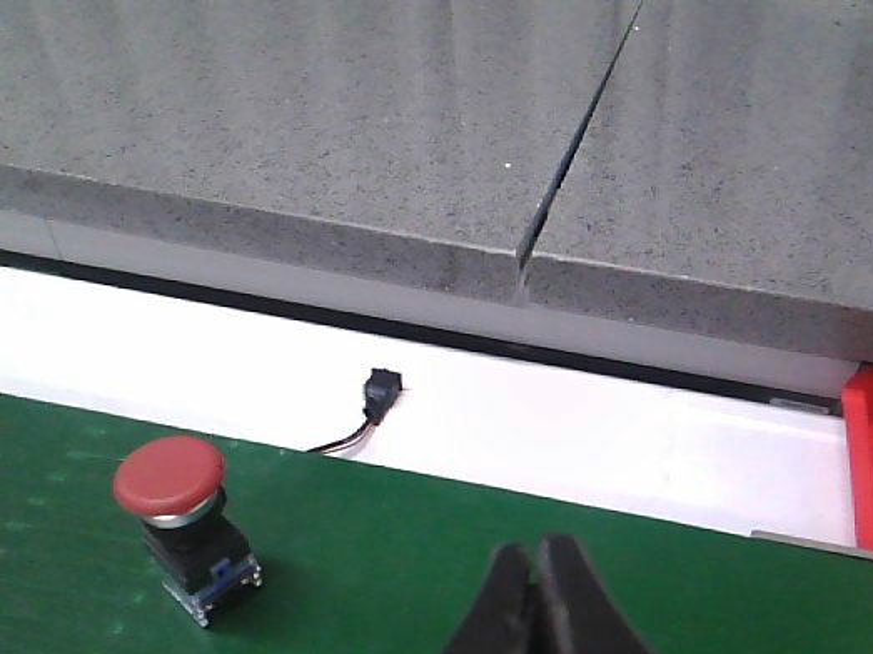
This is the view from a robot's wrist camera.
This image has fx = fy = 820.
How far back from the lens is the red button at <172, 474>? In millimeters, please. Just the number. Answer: 299
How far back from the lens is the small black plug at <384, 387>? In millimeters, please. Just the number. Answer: 532
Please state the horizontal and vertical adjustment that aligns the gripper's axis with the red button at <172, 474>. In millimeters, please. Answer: 133 left and 65 down
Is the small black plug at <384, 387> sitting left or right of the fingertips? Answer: left
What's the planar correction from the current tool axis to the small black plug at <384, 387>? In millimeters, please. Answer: 99 left and 120 down
